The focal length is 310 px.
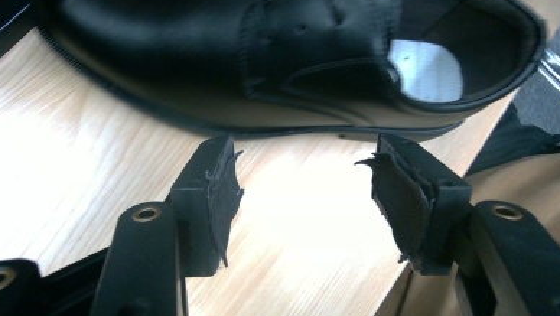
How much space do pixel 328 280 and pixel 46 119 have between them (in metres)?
0.216

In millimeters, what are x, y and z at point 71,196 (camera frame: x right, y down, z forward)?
(-132, 25, 197)

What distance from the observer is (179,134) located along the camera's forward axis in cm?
21.3

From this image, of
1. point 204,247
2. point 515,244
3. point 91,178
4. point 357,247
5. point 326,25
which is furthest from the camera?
point 357,247

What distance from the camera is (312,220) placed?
0.733 ft

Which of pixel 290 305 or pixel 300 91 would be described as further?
pixel 290 305

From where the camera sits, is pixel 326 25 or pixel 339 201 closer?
pixel 326 25

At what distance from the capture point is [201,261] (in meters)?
0.083

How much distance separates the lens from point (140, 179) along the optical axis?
8.08 inches

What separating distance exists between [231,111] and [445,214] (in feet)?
0.428

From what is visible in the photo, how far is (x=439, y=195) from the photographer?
75mm

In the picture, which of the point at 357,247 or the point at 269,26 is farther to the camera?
the point at 357,247

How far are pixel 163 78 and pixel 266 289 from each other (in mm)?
150

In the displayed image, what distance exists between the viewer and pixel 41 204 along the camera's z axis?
0.193m

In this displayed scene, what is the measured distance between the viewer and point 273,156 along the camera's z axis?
0.223 meters

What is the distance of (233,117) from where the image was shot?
18.6cm

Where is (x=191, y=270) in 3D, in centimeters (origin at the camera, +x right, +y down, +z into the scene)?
(-2.4, 3.0, 8.4)

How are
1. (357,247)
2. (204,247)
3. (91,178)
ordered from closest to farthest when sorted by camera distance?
1. (204,247)
2. (91,178)
3. (357,247)

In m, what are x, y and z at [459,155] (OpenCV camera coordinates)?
(0.145, -0.002, 0.251)

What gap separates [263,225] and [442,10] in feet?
0.582

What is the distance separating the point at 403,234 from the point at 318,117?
0.324 ft

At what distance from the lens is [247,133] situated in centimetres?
20.5

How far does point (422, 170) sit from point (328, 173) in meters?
0.146
